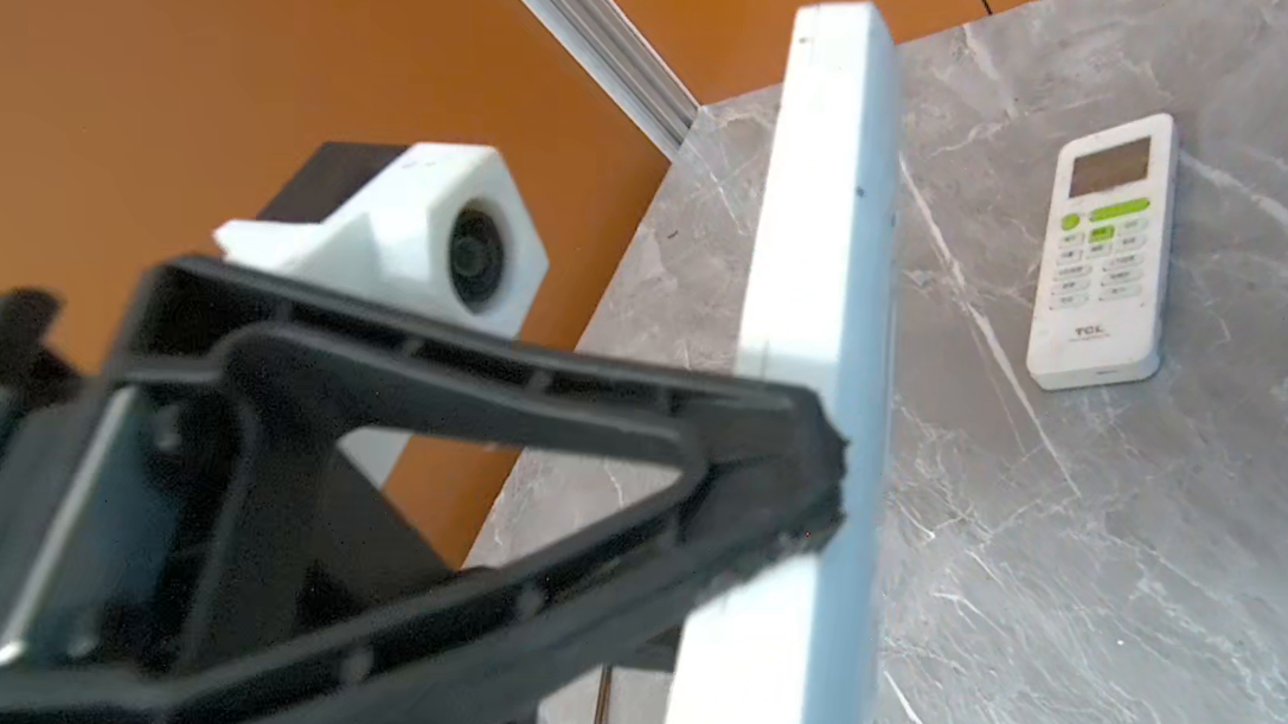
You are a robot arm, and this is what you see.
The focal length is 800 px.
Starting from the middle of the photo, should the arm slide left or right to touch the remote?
right
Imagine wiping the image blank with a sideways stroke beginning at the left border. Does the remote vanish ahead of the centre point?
no
